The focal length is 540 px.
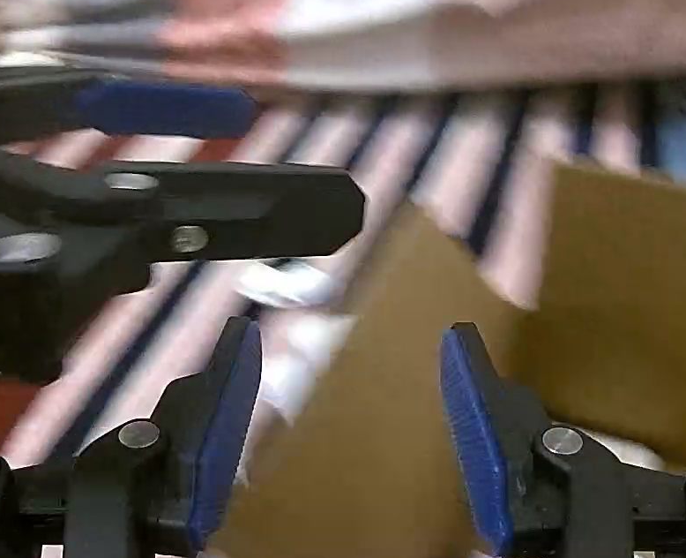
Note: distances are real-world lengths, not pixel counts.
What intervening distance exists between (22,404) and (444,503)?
0.340 m

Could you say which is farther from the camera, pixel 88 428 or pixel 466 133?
pixel 466 133

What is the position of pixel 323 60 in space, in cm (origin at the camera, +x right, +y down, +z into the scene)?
(-2.1, -22.5, 53.2)

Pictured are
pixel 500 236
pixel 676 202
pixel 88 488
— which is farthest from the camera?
pixel 500 236

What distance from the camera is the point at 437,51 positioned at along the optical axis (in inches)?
18.86

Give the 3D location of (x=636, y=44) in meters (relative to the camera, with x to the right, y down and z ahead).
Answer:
(0.259, -0.196, 0.394)

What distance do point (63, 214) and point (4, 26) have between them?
0.843m

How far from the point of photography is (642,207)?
0.618ft

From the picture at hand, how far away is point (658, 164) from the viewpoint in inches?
16.17

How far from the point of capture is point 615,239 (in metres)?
0.200

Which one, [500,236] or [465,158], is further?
[465,158]

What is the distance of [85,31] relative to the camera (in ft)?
2.007

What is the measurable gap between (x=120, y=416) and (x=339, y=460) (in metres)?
0.254

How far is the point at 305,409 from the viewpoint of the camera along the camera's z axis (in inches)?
6.20

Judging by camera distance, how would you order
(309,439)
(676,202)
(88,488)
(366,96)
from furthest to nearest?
(366,96) → (676,202) → (309,439) → (88,488)

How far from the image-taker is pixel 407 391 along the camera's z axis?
0.621ft

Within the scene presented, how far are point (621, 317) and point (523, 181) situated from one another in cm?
24.4

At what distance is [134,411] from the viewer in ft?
1.189

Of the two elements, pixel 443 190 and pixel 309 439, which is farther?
pixel 443 190

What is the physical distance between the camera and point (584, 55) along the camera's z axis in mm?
423

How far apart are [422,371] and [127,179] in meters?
0.133

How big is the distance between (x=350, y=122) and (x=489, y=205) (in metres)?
0.191

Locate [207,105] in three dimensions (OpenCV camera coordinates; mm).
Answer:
(-49, -61, 184)
